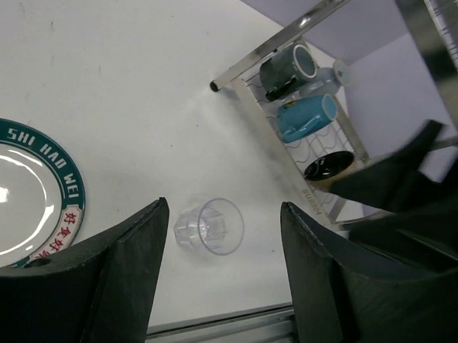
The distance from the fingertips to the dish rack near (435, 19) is 39.3 cm.
